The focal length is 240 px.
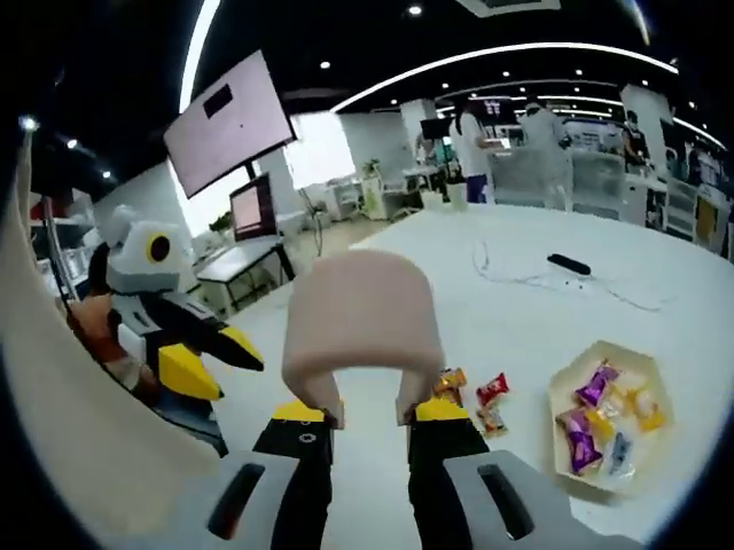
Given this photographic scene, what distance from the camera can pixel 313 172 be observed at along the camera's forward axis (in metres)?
4.545

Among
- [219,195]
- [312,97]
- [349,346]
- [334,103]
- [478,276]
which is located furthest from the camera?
[334,103]

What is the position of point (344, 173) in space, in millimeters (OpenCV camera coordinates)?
(-580, -2394, 4911)

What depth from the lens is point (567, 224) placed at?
611mm

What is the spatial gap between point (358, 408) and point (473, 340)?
0.195 metres

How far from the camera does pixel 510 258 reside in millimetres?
517

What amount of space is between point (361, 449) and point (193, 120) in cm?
104.3

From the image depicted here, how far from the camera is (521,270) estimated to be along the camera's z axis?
462mm

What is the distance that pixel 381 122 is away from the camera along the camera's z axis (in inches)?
201.07

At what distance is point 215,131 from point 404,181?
3165mm

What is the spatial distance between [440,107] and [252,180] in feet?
20.726

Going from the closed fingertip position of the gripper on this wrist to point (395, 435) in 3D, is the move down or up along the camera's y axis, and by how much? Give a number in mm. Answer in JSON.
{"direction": "down", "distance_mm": 123}

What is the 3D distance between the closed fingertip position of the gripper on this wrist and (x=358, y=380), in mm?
224

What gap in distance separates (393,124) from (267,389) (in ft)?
21.775

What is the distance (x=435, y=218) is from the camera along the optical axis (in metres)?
0.938

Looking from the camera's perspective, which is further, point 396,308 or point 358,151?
point 358,151

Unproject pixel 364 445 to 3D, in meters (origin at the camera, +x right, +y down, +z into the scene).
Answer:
(-0.008, 0.190, 0.237)

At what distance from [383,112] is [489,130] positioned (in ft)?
13.175

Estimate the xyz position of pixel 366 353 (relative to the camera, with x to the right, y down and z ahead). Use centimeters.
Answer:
(-0.1, 1.6, 5.4)

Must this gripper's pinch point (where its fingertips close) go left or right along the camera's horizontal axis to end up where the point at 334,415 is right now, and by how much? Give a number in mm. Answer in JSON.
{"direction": "left", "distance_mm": 26}

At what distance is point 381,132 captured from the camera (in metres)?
5.186

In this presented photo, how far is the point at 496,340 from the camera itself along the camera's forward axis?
32.5cm

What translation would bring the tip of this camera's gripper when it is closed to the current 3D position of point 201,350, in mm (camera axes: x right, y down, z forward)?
(-159, 3, 40)

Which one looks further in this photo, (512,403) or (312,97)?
(312,97)

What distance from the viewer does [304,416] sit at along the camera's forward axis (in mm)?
79

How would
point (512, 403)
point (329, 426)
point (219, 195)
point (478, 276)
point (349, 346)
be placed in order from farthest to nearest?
point (219, 195) > point (478, 276) > point (512, 403) > point (329, 426) > point (349, 346)

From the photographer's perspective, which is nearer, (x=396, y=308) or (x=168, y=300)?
(x=396, y=308)
